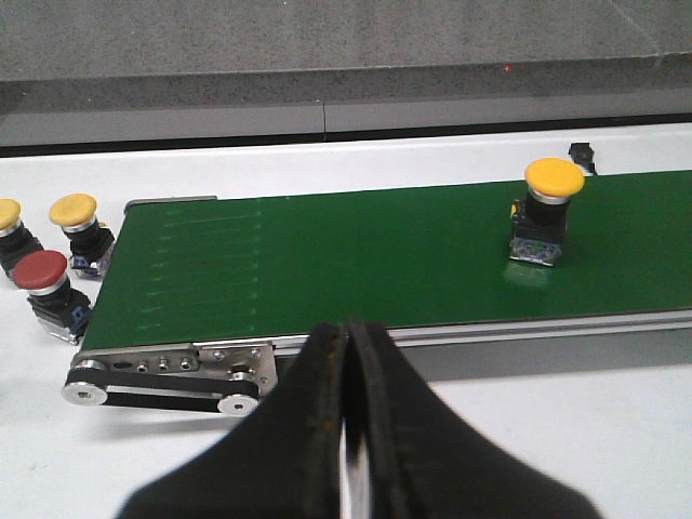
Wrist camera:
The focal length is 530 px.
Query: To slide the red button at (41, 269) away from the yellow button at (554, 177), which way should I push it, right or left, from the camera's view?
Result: left
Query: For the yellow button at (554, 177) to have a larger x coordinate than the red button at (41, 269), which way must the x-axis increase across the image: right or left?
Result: right
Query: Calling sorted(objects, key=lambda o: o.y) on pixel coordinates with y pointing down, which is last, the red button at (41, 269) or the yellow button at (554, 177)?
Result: the red button
